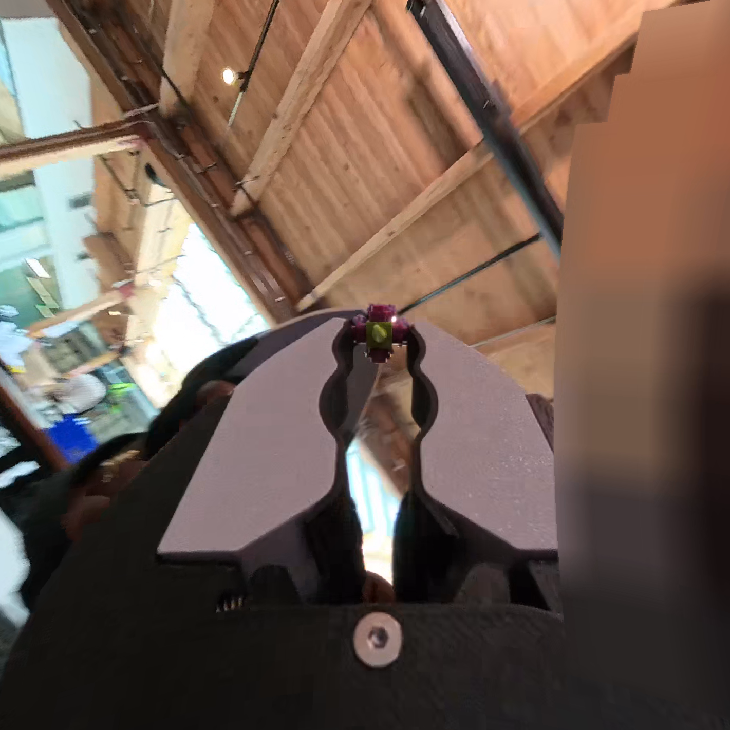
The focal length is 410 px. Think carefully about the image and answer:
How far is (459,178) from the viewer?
2543 millimetres

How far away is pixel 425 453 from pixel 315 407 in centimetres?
2.7

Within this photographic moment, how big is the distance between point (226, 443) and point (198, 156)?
5.30 meters

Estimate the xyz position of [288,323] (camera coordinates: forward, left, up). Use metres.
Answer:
(0.180, 0.032, 0.018)

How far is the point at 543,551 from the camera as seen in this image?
0.205 feet

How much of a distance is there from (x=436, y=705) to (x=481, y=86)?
2508 millimetres

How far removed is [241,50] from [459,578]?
4.53 m

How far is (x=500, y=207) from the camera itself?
8.899ft

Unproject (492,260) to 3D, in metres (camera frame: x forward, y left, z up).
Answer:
(2.906, -0.923, 0.756)

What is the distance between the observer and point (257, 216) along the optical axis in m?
4.65

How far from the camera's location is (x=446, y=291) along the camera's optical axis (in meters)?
3.41

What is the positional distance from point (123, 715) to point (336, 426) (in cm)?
6.6

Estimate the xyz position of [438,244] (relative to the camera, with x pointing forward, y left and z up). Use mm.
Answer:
(3213, -591, 954)

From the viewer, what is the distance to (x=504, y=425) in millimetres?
84

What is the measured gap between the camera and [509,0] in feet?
6.82

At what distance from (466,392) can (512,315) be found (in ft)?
10.58

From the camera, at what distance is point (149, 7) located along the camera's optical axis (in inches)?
156.38

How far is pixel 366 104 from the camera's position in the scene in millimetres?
2994
